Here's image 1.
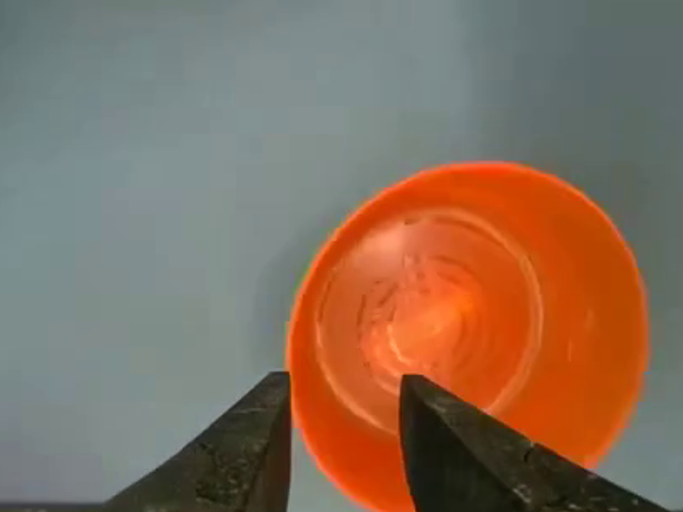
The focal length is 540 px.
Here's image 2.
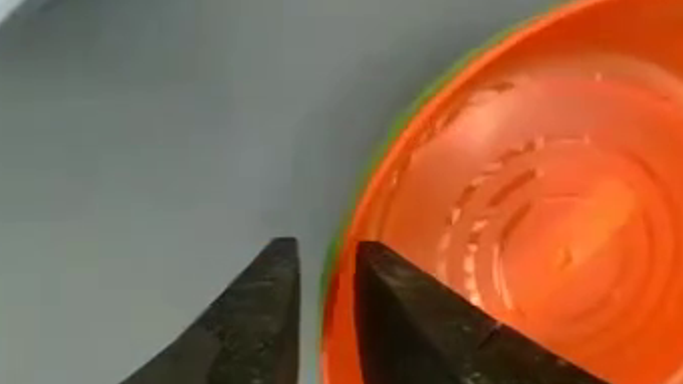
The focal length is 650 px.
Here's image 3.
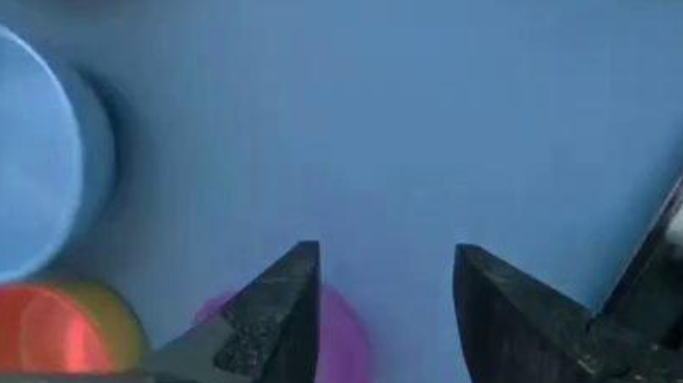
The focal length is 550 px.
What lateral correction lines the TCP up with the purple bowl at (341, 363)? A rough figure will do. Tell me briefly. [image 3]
Approximately 7 mm left.
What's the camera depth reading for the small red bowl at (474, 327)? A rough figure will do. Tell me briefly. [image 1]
Around 191 mm.
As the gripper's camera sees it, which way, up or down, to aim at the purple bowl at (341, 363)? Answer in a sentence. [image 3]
Go down.
